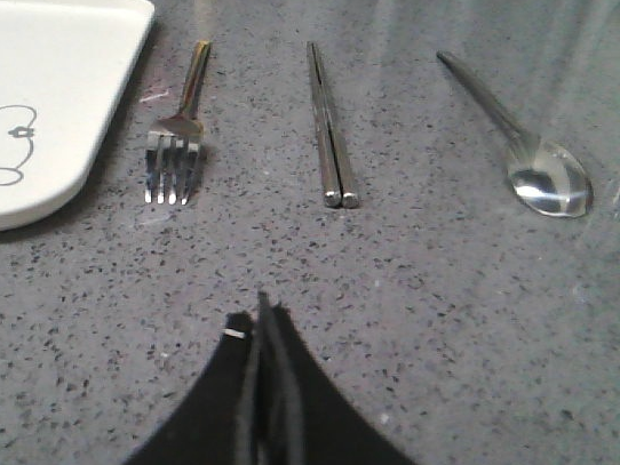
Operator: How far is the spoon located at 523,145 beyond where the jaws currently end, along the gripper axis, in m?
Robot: About 0.177 m
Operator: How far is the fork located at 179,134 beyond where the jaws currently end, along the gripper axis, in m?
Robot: About 0.141 m
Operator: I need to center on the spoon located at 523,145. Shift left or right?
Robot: Right
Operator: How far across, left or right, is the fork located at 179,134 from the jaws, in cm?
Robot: Left by 3.5 cm
